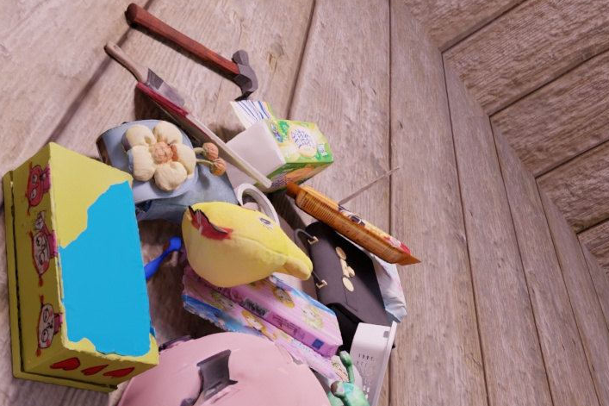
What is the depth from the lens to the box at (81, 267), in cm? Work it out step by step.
Opposite edges: (68, 148), (83, 388)
Real size parallel to the image plane ≈ 23.4 cm
Apparent size = √((83 - 68)² + (388 - 148)²) = 240 px
Focal length ≈ 790 px
Depth = focal length · real size / apparent size = 790 · 23.4 / 240 = 77.0 cm
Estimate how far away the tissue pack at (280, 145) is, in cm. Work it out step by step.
Opposite edges: (227, 144), (329, 144)
Real size parallel to the image plane ≈ 15.9 cm
Apparent size = 329 - 227 = 102 px
Depth = focal length · real size / apparent size = 790 · 15.9 / 102 = 123.1 cm
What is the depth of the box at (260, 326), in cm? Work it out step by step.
Opposite edges: (183, 289), (346, 372)
Real size parallel to the image plane ≈ 22.1 cm
Apparent size = √((346 - 183)² + (372 - 289)²) = 183 px
Depth = focal length · real size / apparent size = 790 · 22.1 / 183 = 95.4 cm
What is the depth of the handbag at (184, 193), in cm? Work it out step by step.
Opposite edges: (121, 124), (178, 222)
Real size parallel to the image plane ≈ 13.8 cm
Apparent size = √((178 - 121)² + (222 - 124)²) = 113 px
Depth = focal length · real size / apparent size = 790 · 13.8 / 113 = 96.5 cm
